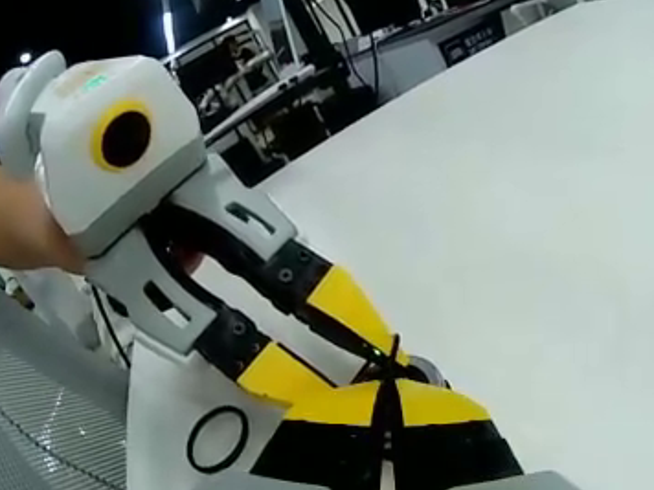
**Question:** Which one is closer up, the point at (324, 369) or the point at (460, 118)?
**Answer:** Pretty sure it's the point at (324, 369).

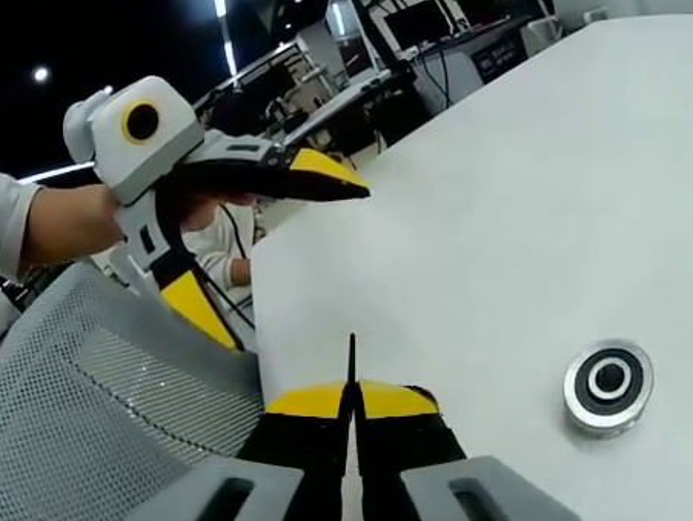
**Question:** Which one is closer up, the point at (535, 301) or the point at (203, 162)?
**Answer:** Pretty sure it's the point at (535, 301).

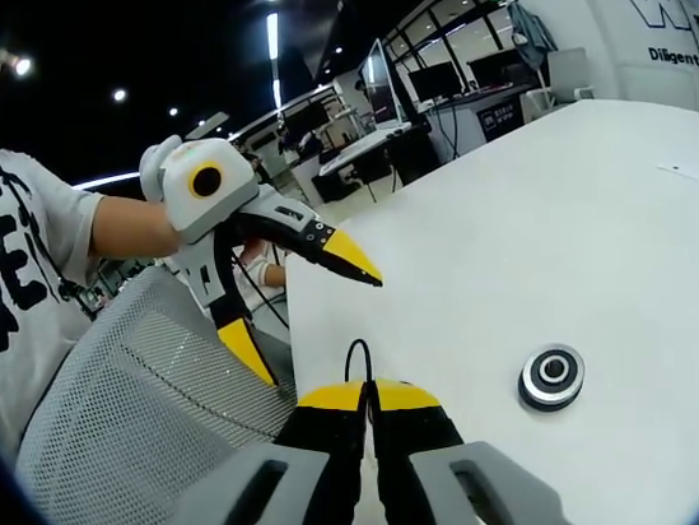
**Question:** Which one is closer up, the point at (282, 219) or the point at (424, 247)?
**Answer:** Pretty sure it's the point at (282, 219).

